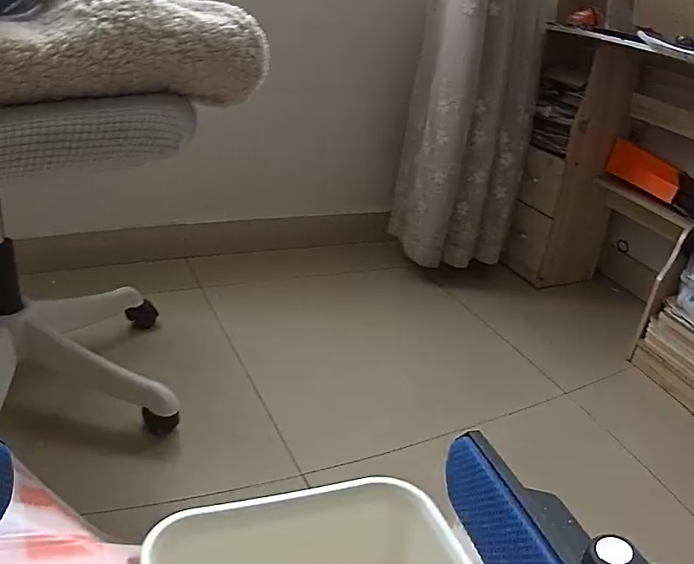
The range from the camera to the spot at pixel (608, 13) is 1342mm.
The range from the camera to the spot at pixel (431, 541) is 380mm.
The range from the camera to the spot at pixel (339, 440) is 829mm.
